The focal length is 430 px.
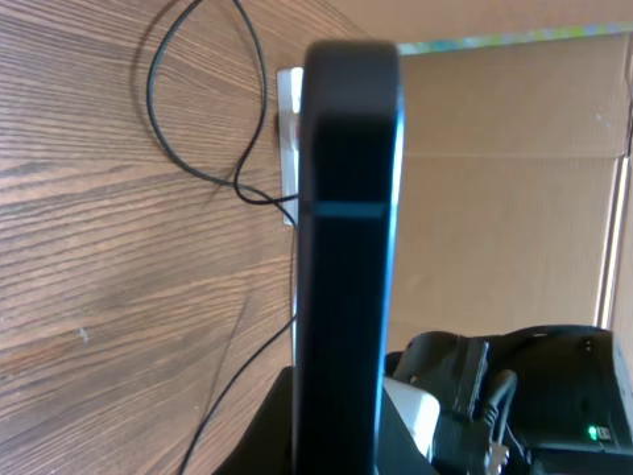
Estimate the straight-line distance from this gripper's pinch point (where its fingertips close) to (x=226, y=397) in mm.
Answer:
459

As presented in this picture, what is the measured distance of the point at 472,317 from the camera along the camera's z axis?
0.931m

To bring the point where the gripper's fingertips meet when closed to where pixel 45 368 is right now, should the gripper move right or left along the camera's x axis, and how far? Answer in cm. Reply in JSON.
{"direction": "left", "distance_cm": 20.2}

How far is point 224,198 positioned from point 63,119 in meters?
0.193

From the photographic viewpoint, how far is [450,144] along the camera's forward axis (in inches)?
35.64

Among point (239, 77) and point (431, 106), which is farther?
point (431, 106)

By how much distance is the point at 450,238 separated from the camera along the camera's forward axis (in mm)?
930

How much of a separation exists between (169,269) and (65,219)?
11.5 cm

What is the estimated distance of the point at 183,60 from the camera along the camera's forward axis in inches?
16.23

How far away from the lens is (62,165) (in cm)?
31.7

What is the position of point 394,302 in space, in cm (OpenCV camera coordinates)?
(18.4, 15.3, 100.7)

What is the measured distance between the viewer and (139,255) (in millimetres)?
385

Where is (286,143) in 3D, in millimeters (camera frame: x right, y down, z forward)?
(-39, -123, 562)

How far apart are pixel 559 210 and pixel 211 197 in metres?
0.694

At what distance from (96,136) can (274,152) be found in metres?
0.253

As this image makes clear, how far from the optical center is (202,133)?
44.3cm

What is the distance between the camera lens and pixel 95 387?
356 millimetres

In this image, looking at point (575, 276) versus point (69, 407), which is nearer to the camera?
point (69, 407)

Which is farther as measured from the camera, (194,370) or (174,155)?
(194,370)

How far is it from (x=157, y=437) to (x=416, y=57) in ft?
2.785

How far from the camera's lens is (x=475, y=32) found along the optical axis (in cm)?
78.8

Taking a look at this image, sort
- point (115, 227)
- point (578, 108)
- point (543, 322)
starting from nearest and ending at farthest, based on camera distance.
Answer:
point (115, 227) < point (578, 108) < point (543, 322)

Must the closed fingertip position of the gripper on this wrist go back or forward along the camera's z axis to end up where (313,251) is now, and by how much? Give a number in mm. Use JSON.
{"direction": "back", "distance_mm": 44}

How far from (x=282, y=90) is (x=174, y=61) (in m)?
0.176

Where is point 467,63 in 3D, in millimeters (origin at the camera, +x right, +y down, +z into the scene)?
(308, -354, 871)

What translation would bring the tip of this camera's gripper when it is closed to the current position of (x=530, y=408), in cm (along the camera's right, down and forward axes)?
(10.5, 4.9, 11.1)

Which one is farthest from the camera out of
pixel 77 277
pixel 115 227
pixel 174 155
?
pixel 174 155
